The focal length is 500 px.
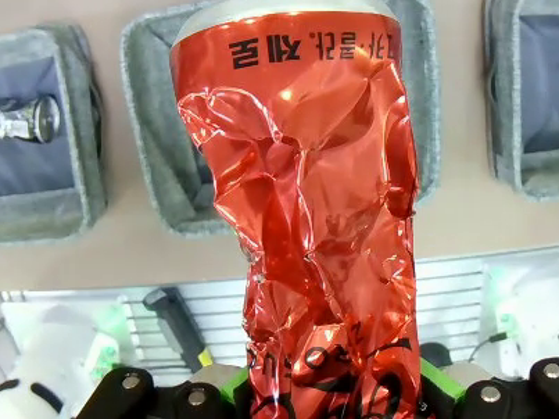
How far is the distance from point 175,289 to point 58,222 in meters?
0.263

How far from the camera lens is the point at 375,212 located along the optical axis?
0.098 metres

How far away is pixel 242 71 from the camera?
9.6cm

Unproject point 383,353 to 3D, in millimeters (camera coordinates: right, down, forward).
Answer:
(21, 29, 99)

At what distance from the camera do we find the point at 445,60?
50.6 centimetres

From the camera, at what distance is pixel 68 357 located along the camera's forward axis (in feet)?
2.346

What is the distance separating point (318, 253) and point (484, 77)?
493 millimetres

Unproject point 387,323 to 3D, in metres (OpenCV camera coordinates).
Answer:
(0.022, 0.023, 0.100)

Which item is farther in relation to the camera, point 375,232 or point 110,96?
point 110,96

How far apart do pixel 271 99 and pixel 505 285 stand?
77.6cm

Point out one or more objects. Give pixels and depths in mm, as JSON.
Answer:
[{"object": "crushed red can", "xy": [315, 249], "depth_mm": 95}]

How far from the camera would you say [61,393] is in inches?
25.90

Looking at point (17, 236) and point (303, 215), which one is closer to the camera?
point (303, 215)

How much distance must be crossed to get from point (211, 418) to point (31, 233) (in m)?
0.502

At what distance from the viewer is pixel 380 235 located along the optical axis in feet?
0.326

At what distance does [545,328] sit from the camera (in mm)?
661

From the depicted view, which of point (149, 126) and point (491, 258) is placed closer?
point (149, 126)

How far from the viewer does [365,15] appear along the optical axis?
96mm
